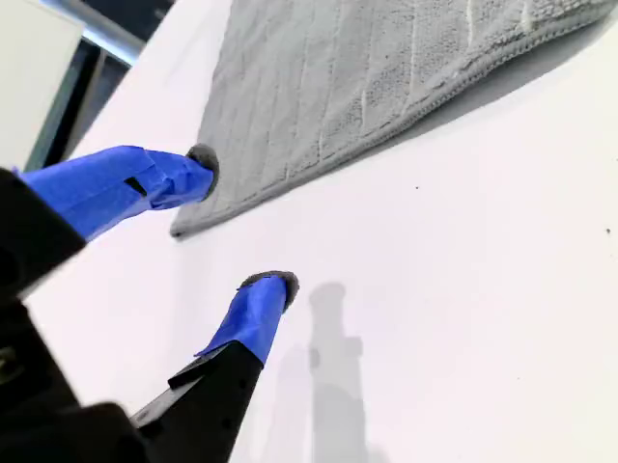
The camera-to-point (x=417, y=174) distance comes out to 15.9 cm.
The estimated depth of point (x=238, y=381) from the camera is 9.6 cm.
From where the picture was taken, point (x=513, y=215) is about 12.6 cm away.
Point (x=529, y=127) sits 13.3 cm from the camera.
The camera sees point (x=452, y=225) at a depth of 14.0 cm.
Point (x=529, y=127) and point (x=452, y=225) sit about 3.7 cm from each other.
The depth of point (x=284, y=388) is 16.8 cm.
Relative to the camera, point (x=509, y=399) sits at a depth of 10.9 cm.
